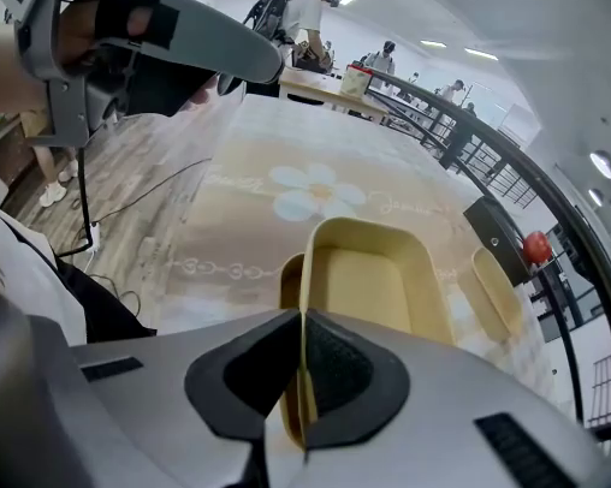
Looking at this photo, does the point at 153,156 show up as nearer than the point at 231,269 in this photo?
No

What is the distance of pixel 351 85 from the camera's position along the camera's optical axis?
0.963 meters

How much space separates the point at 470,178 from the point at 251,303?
3.453 feet

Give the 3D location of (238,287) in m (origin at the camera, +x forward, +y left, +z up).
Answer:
(0.182, 0.069, -0.047)

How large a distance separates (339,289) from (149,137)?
2.397 m

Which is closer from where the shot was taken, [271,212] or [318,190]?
[271,212]

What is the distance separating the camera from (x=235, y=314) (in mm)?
167

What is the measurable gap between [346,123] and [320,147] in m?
0.287

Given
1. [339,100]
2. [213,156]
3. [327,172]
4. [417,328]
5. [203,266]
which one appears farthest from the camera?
[339,100]

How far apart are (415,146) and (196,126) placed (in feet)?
7.500

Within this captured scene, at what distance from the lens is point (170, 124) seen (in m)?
1.603

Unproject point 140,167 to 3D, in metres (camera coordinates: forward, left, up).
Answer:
(1.145, 1.430, 0.611)

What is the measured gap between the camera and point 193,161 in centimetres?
135.1

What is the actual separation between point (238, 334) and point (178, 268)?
140mm

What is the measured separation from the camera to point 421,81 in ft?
11.163

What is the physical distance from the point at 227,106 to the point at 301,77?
183.6 centimetres

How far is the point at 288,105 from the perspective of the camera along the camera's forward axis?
21.06 inches

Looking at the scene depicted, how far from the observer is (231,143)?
318 mm

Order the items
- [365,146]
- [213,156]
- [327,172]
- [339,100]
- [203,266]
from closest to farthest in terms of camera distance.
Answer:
[203,266] < [213,156] < [327,172] < [365,146] < [339,100]

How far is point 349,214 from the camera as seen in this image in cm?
28.6

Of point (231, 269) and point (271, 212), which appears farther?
point (271, 212)

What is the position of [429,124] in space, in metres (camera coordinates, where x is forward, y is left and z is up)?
(2.036, -1.883, 1.731)

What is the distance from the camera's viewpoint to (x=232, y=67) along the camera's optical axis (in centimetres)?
6.6
